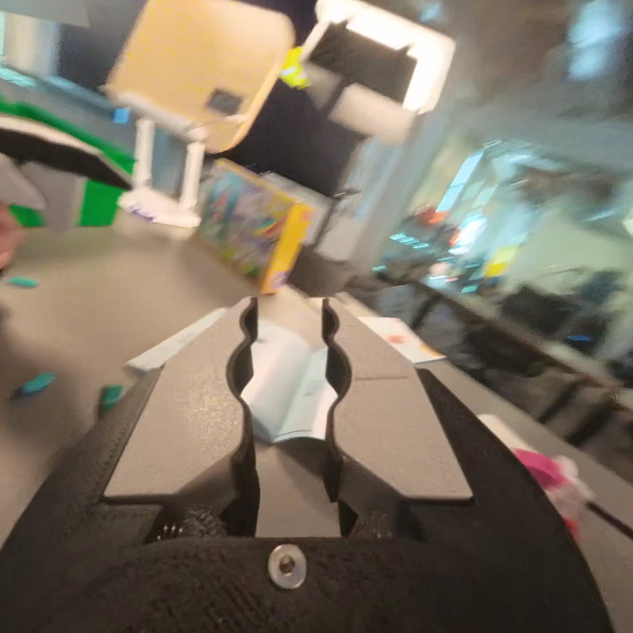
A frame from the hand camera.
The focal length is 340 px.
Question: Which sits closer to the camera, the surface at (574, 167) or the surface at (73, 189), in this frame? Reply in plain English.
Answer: The closer one is the surface at (73, 189).

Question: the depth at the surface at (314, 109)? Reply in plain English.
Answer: Roughly 1.98 meters from the viewpoint.

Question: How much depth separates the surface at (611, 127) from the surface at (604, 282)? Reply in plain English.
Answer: The surface at (604, 282) is 0.96 meters farther back.

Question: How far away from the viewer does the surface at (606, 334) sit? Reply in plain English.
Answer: It's 4.84 meters away.

